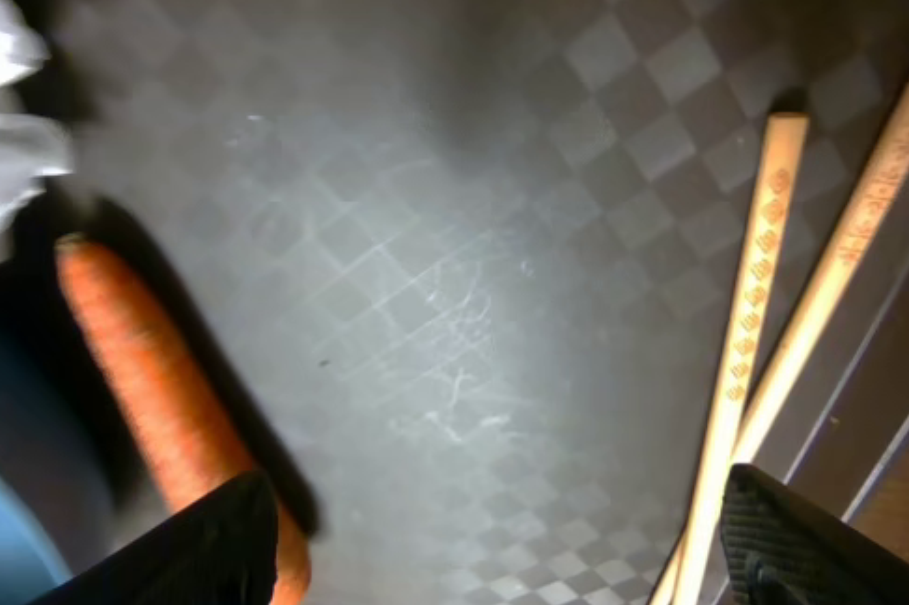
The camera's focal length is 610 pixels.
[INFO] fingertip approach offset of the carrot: 6 centimetres.
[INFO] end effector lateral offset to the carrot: 8 centimetres to the left.
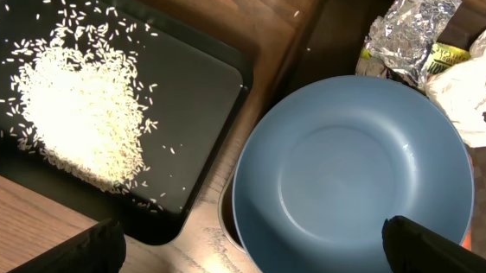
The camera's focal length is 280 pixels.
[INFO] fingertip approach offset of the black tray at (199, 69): 20 centimetres.
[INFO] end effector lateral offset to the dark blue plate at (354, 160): 10 centimetres to the right.
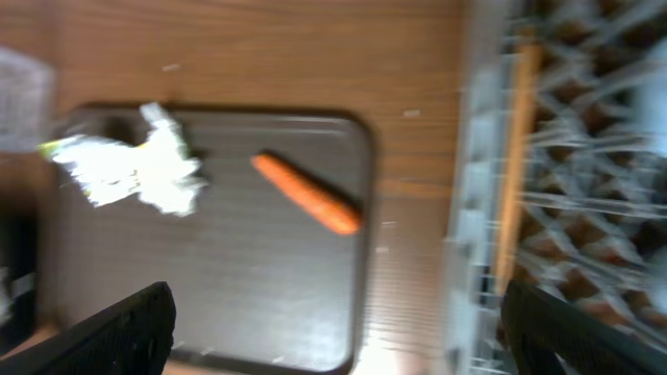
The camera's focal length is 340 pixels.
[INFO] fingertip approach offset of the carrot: 24 centimetres.
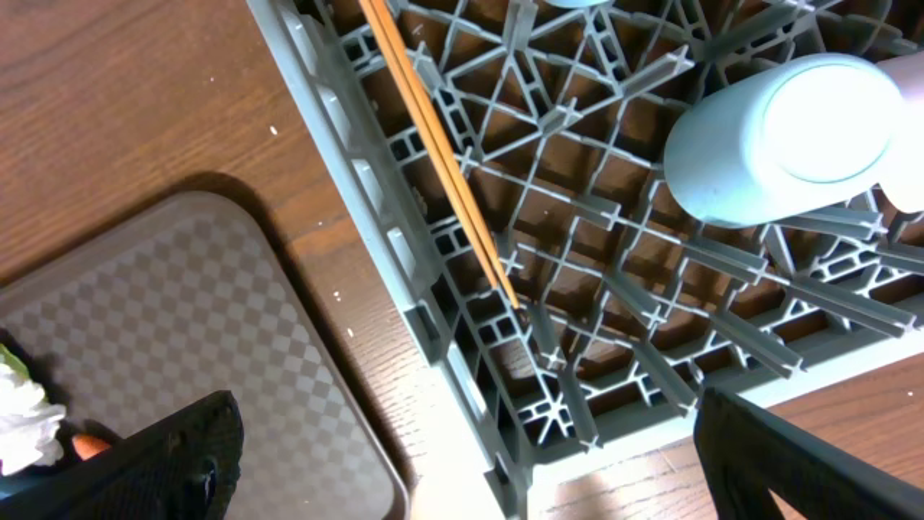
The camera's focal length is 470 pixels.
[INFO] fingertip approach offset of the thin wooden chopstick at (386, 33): 23 centimetres.
